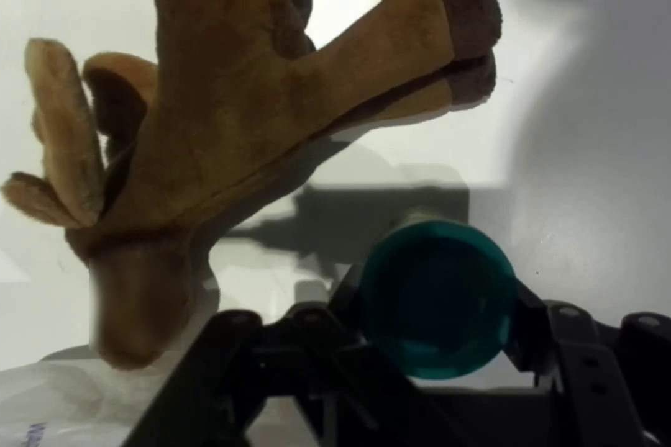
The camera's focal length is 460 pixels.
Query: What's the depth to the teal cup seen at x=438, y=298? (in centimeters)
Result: 14.9
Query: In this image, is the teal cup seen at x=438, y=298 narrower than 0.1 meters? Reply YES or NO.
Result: YES
